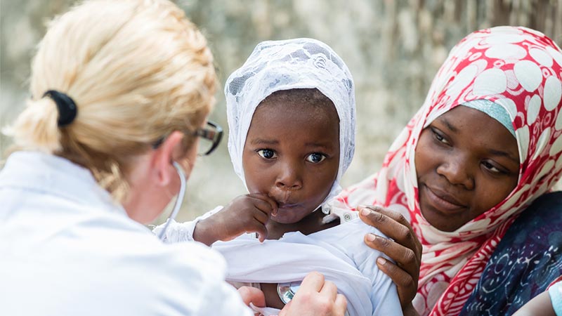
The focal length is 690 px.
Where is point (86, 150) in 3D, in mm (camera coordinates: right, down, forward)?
(-464, -18, 1655)

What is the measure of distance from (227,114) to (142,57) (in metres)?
0.97

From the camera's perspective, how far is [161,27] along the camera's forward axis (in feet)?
5.70

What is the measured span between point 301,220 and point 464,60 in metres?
1.11

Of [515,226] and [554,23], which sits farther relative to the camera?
[554,23]

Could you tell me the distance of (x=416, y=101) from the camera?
6.67 metres

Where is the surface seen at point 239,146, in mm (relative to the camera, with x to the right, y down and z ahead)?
(-152, -42, 2527)

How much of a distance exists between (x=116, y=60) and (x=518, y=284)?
191 centimetres

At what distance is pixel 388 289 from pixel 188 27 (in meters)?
1.14

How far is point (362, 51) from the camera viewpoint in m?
6.76

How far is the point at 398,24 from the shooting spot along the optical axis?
21.2 ft

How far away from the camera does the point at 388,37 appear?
6.53 meters

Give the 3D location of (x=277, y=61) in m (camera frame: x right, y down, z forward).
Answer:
(-0.01, -0.34, 2.45)

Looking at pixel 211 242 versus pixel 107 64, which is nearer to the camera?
pixel 107 64

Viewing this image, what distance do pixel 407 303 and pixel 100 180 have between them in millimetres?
1242

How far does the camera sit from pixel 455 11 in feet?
18.9

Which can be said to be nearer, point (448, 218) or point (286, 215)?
point (286, 215)

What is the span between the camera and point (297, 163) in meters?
2.33

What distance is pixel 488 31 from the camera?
3.21 meters

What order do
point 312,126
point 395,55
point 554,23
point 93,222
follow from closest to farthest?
point 93,222, point 312,126, point 554,23, point 395,55

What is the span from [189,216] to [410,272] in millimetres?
4896

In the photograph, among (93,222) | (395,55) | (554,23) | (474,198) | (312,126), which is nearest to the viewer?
(93,222)

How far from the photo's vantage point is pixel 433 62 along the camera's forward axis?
632cm
